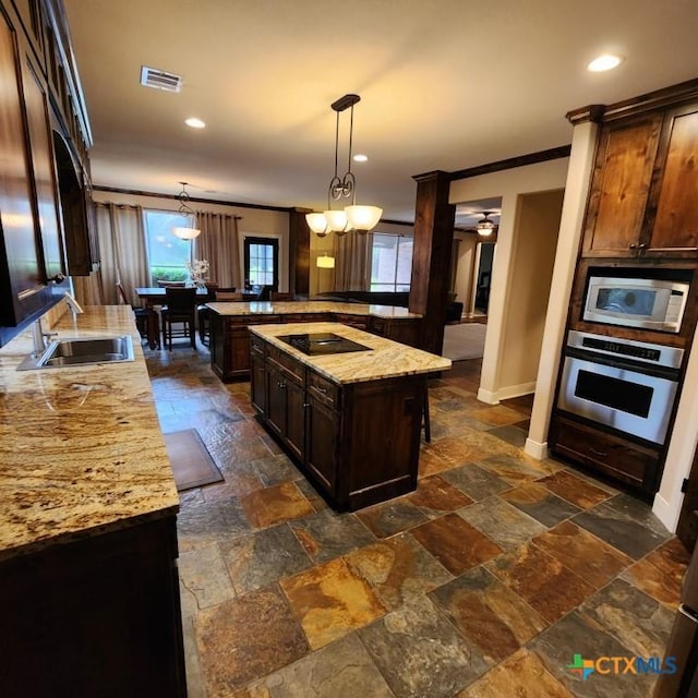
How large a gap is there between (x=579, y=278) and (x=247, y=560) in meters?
2.85

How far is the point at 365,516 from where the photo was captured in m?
2.33

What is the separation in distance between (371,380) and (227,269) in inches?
260

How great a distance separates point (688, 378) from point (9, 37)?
130 inches

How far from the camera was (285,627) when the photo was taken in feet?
5.20

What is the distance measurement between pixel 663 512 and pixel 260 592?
2463 millimetres

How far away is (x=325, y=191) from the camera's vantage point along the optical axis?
6094mm

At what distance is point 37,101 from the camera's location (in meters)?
1.26

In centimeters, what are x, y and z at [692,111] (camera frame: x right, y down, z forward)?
(198, -137, 219)

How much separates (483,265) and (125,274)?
1028cm

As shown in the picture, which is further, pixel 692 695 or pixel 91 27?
pixel 91 27

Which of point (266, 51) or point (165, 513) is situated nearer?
point (165, 513)

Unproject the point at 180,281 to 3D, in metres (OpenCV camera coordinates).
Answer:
(-3.46, -1.38, 7.79)

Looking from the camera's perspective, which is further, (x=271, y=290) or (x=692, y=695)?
(x=271, y=290)

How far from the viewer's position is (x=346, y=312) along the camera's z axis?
5.05 m

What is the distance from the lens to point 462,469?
2.91 metres

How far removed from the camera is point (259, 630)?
1.57 meters

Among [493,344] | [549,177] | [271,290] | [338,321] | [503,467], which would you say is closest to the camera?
[503,467]

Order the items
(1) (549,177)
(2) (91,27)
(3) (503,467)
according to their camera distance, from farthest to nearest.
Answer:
1. (1) (549,177)
2. (3) (503,467)
3. (2) (91,27)

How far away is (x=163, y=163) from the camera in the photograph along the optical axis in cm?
471

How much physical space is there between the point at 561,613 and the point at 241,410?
3.01 m

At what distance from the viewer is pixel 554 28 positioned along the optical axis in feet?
5.75

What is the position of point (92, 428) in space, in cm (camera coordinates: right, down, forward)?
(-86, 27, 128)
